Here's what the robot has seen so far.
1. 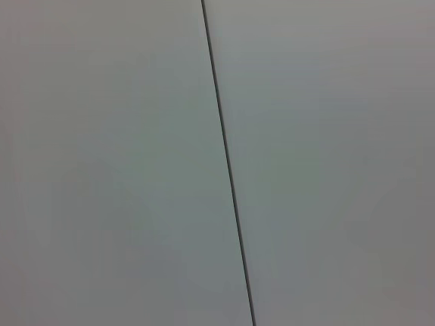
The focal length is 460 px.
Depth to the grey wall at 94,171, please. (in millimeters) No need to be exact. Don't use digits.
four hundred eighty-one millimetres

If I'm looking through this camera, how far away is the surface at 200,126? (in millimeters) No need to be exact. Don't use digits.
four hundred eighty-five millimetres

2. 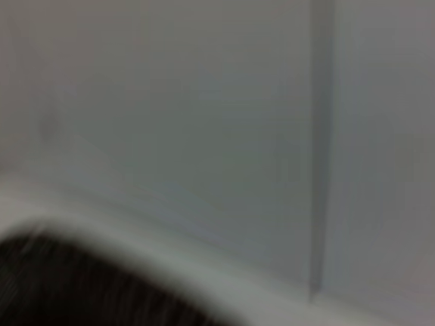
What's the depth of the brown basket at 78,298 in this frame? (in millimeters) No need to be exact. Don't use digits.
five hundred seven millimetres

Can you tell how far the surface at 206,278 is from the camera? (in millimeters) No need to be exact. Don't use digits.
five hundred thirty-five millimetres

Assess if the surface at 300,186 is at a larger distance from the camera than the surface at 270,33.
yes

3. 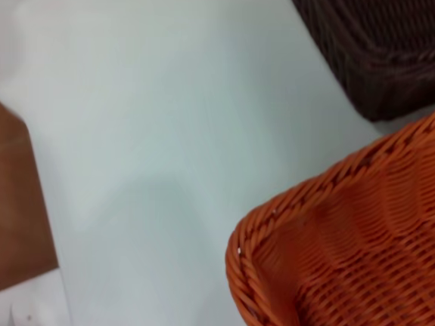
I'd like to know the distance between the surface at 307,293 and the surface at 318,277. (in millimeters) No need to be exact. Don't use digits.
twelve millimetres

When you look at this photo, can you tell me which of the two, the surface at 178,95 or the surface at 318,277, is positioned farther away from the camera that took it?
the surface at 178,95

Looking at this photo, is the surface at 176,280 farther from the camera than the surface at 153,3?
no

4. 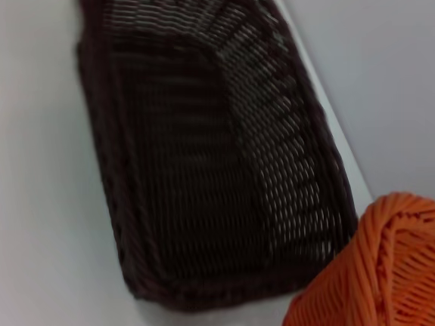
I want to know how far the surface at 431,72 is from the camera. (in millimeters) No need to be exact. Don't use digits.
four hundred forty-nine millimetres

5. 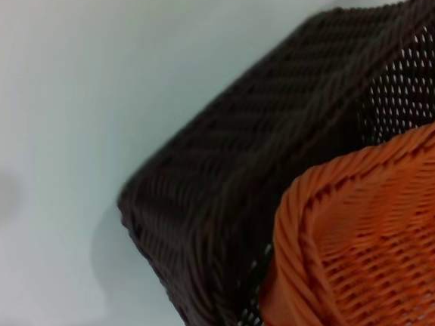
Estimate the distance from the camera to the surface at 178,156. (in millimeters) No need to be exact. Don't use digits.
two hundred sixty-two millimetres

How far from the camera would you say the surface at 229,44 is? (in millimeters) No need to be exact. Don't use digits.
three hundred three millimetres

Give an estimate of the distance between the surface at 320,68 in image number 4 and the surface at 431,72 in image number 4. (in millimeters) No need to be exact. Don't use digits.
one hundred forty-one millimetres

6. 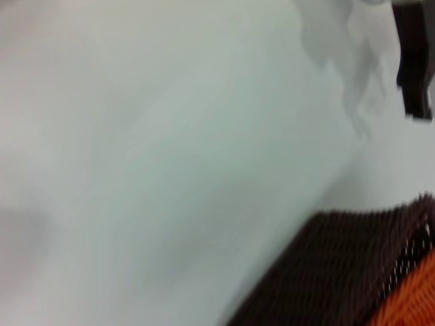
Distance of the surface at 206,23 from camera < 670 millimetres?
yes

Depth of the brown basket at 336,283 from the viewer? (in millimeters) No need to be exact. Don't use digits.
three hundred twenty-one millimetres

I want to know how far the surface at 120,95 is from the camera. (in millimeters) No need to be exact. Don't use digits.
two hundred seventy millimetres

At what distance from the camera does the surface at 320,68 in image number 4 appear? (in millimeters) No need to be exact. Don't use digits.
five hundred fifty-nine millimetres

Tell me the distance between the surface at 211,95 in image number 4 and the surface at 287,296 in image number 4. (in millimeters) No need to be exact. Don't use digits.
two hundred fifteen millimetres

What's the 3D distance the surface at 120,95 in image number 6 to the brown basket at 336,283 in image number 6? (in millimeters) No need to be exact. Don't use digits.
one hundred ninety-five millimetres

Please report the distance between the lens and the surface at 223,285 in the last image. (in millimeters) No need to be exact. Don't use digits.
three hundred forty-four millimetres

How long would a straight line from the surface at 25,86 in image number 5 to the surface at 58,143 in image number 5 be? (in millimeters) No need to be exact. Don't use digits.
thirty-three millimetres

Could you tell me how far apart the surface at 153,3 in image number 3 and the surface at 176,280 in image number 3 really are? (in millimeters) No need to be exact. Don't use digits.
two hundred sixty-seven millimetres

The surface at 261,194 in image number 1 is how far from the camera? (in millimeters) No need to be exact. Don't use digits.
four hundred seventy-four millimetres

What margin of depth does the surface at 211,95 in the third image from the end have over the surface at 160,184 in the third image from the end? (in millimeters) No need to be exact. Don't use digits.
seventy-six millimetres

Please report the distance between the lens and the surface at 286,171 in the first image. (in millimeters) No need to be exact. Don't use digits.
four hundred seventy-two millimetres

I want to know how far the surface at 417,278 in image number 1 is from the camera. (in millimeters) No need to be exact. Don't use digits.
four hundred fifty-four millimetres

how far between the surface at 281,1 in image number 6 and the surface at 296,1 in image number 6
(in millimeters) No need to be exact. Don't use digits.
twenty-three millimetres

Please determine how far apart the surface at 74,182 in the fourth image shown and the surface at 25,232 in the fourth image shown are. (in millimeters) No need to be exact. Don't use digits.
fifty-five millimetres

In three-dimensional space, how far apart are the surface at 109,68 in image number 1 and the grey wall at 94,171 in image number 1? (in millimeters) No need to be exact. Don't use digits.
one hundred ten millimetres

